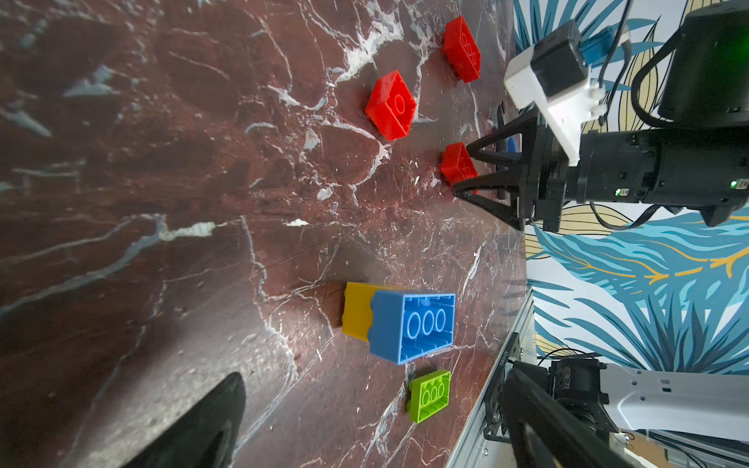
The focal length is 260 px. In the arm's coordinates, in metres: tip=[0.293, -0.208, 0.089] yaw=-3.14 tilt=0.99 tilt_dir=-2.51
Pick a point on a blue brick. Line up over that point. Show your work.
Blue brick: pixel (412, 319)
Where the gripper would land: (267, 337)
Offset right in the picture ≈ 0.053 m
Offset up in the picture ≈ 0.008 m
Picture right, in the arm's axes = (cos(yaw), sin(yaw)) = (cos(-3.14), sin(-3.14)) = (-1.000, -0.002)
Picture up, in the arm's axes = (-sin(yaw), cos(yaw)) = (0.002, -1.000)
Move = offset right × picture right + offset up × picture up = 0.053 × (-1.000, -0.002) + 0.008 × (0.002, -1.000) = (-0.053, -0.008) m
Target = tip + move = (0.293, -0.208) + (-0.053, -0.008) = (0.240, -0.216) m
Length of the move = √((-0.053)² + (-0.008)²) = 0.054 m
Lined up before moving (within 0.02 m)? 0.054 ≥ 0.02, so no
